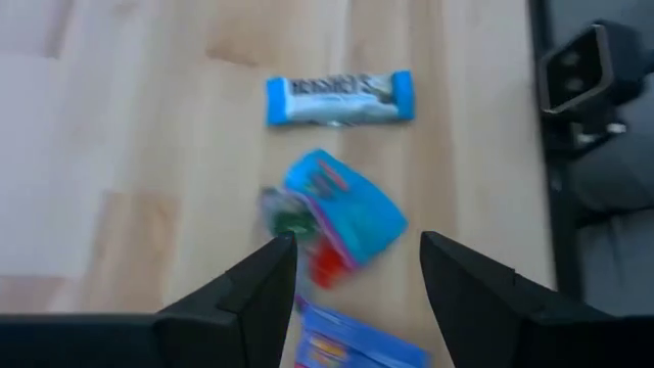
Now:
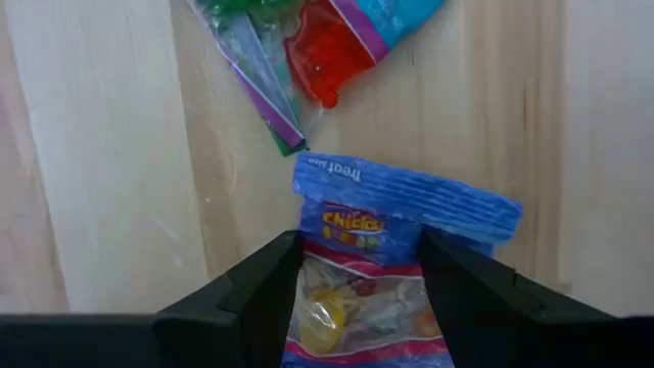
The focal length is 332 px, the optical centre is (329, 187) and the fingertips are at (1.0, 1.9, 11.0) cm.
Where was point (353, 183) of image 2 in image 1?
[333, 325]
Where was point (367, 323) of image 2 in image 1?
out of view
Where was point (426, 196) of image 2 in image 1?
[373, 340]
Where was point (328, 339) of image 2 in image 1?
out of view
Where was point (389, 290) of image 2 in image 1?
out of view
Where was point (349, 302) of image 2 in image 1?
out of view
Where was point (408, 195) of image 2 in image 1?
[362, 337]
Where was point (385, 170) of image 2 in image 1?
[352, 322]
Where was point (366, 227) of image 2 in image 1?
[335, 353]
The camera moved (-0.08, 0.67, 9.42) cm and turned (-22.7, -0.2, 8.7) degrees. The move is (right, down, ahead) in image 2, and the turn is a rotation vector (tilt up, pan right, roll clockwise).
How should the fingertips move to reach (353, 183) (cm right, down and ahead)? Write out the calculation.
Same point in image 1: (333, 325)
Lens distortion: too large to triangulate
Depth by eye ~ 9.6 cm
Right of the camera = (x - centre x) * depth / focal length = (353 - 329) * 9.6 / 332 = 0.7 cm
Down from the camera = (y - centre y) * depth / focal length = (183 - 187) * 9.6 / 332 = -0.1 cm
Offset = (right, down, depth) - fingertips = (0.7, -0.1, 9.6) - (1.0, 1.9, 11.0) = (-0.3, -2.0, -1.4) cm
Between the fingers? no
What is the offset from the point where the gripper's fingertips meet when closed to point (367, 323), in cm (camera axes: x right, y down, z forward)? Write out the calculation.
Same point in image 1: out of view, so can't triangulate
Depth by eye ~ 10.7 cm
Right of the camera = (x - centre x) * depth / focal length = (367 - 329) * 10.7 / 332 = 1.2 cm
Down from the camera = (y - centre y) * depth / focal length = (323 - 187) * 10.7 / 332 = 4.4 cm
Offset = (right, down, depth) - fingertips = (1.2, 4.4, 10.7) - (1.0, 1.9, 11.0) = (0.2, 2.5, -0.3) cm
Between the fingers? no
